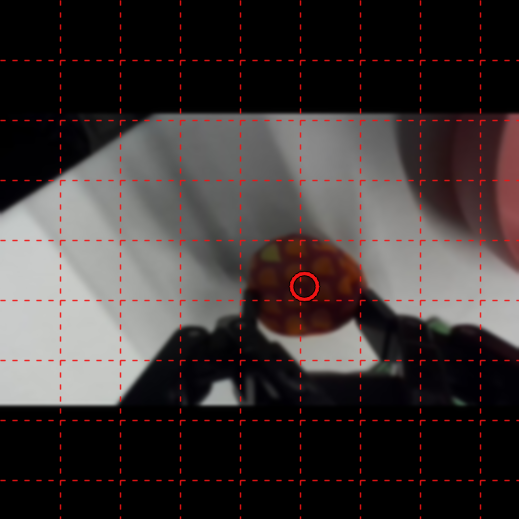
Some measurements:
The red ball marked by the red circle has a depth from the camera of 0.144 m.
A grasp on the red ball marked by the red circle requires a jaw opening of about 0.061 m.
